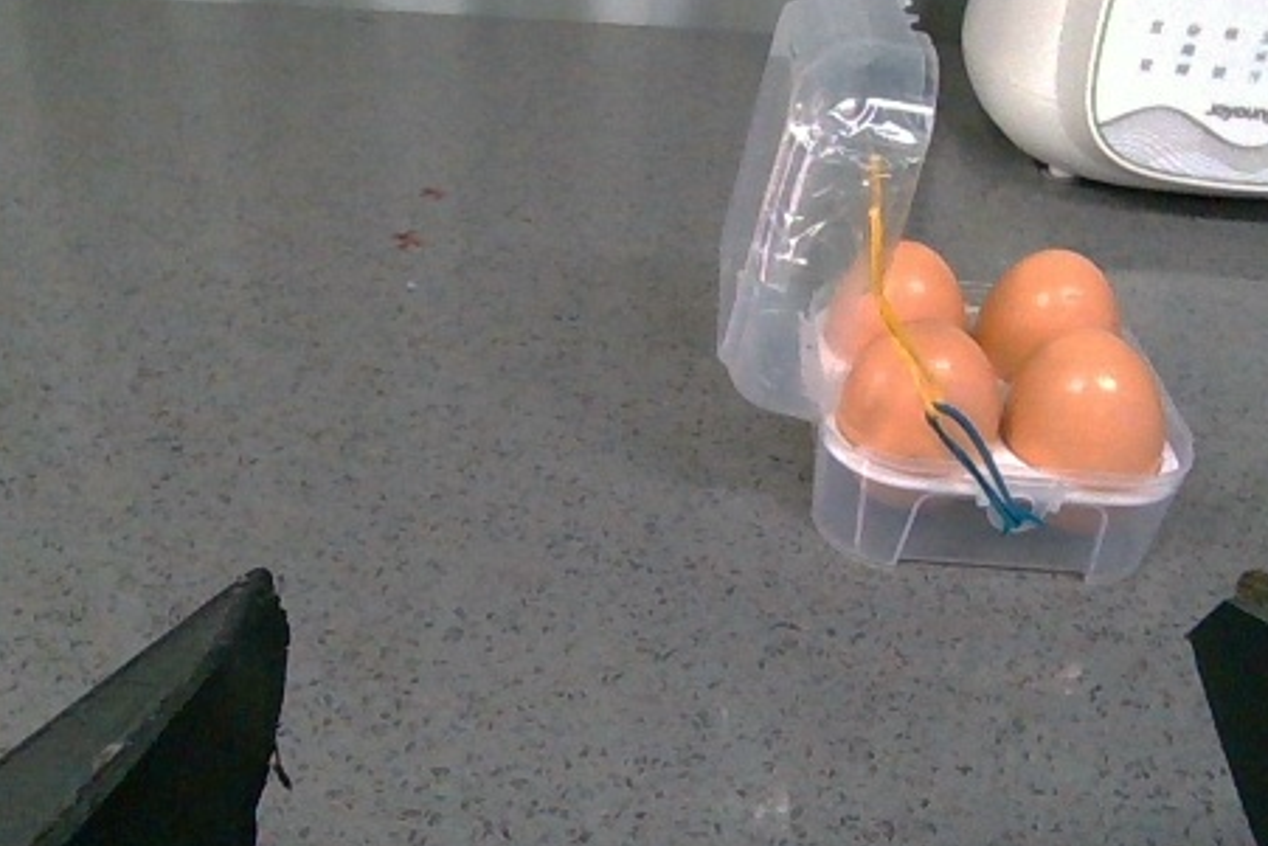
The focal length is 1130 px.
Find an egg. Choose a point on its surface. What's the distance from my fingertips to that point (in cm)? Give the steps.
Where the fingertips would meet: at (740, 613), depth ≈ 10.2 cm
Egg: at (1083, 403), depth ≈ 29.0 cm
Ahead = object depth − fingertip depth = 29.0 − 10.2 = 18.8 cm
Right of the fingertips ≈ 10.6 cm
Down from the fingertips ≈ -1.5 cm
Distance = √(ahead² + right² + down²) = √(18.8² + 10.6² + (-1.5)²) = 21.6 cm
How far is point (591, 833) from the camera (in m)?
0.234
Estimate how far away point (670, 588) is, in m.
0.296
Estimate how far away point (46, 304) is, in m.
0.407
